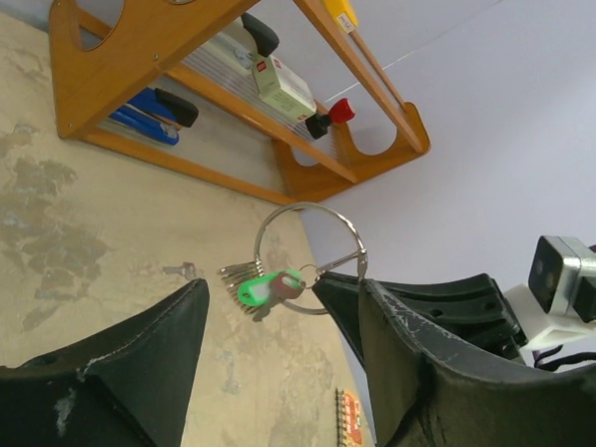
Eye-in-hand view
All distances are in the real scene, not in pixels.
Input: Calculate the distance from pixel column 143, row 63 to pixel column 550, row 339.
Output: 392 mm
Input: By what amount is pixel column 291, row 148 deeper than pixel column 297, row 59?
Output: 136 mm
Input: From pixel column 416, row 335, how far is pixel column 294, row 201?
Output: 728 mm
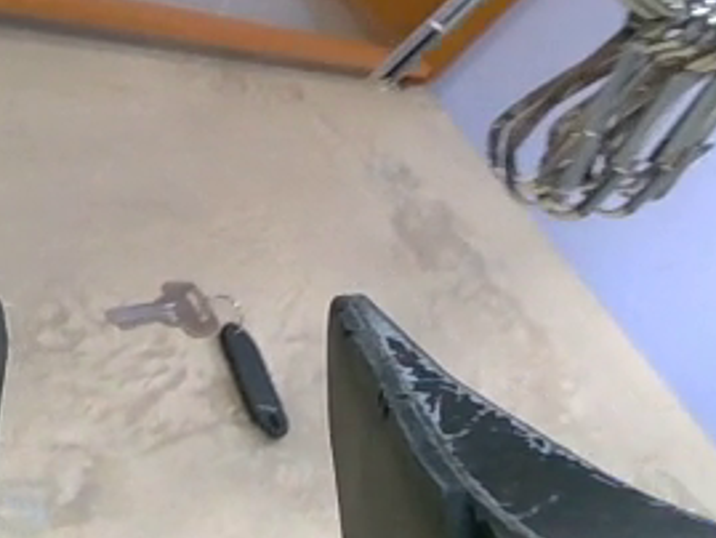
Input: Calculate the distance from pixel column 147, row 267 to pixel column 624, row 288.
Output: 421 mm
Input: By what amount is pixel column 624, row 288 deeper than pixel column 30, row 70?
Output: 309 mm
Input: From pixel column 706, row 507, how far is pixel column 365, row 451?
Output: 555 mm
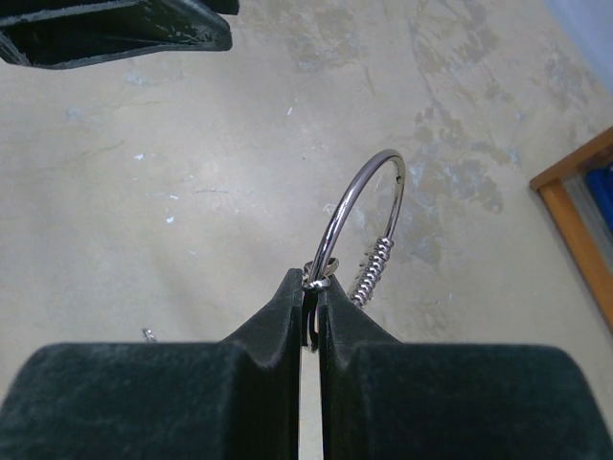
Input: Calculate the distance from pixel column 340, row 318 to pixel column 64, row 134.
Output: 382 mm
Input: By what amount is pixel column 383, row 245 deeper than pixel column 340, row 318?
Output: 94 mm
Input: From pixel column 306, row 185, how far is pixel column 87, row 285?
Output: 214 mm
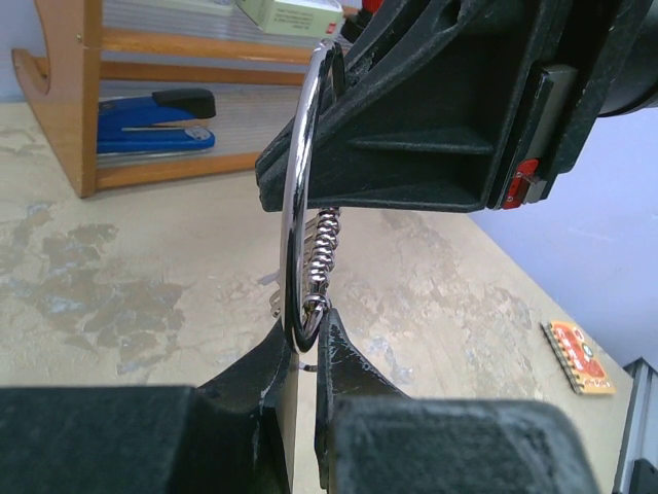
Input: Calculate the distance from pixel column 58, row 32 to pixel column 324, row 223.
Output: 287 mm
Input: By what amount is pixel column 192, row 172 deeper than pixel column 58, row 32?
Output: 141 mm
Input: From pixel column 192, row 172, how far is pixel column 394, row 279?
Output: 265 mm
